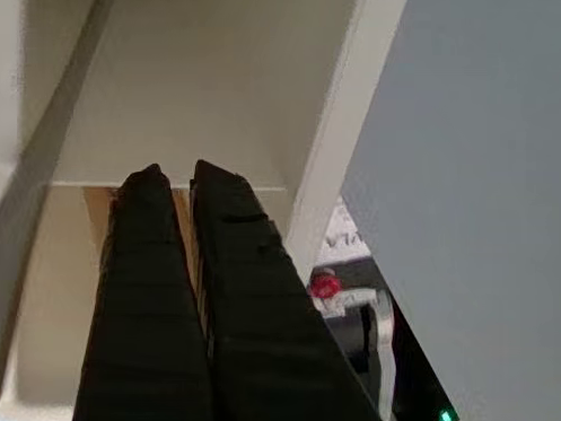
How far from the camera would you say the spot at pixel x=423, y=323 is?
Options: 46 centimeters | 28 centimeters
28 centimeters

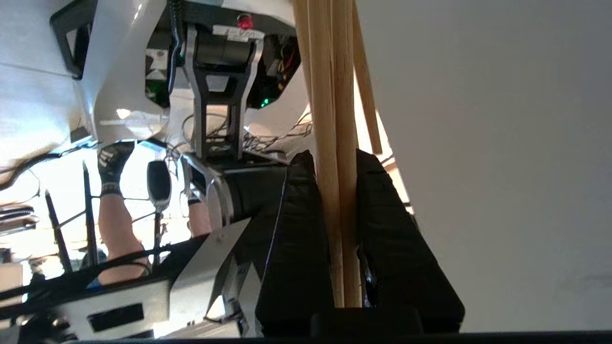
How far from the camera would you say the spot at pixel x=206, y=96 is?
Options: 70 centimeters | 34 centimeters | 146 centimeters
70 centimeters

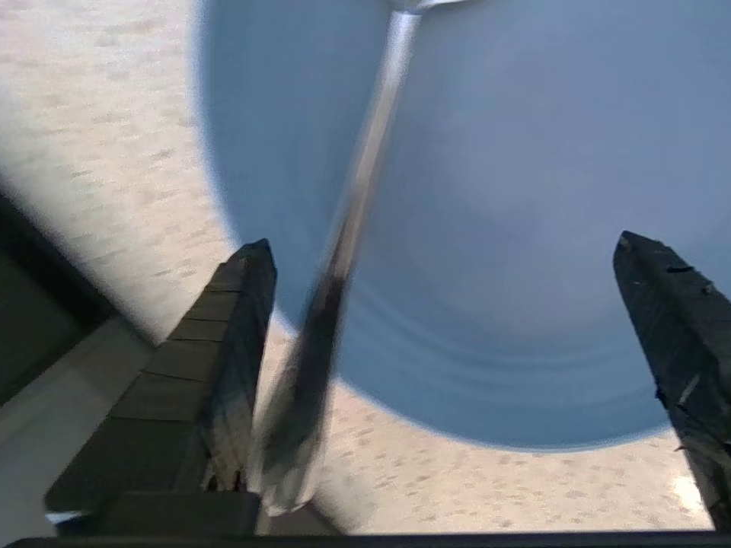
How far from the camera would you say the spot at pixel x=441, y=252 is?
Options: 17 centimeters | 25 centimeters
17 centimeters

